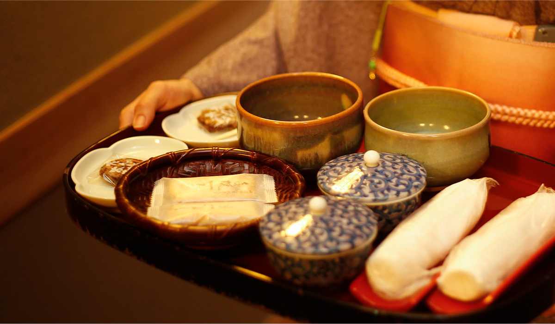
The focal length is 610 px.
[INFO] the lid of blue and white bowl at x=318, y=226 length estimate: 9.4 cm
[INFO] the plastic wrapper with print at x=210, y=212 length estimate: 11.4 cm
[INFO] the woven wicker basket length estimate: 18.4 cm
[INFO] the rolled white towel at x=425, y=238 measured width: 4.5 cm
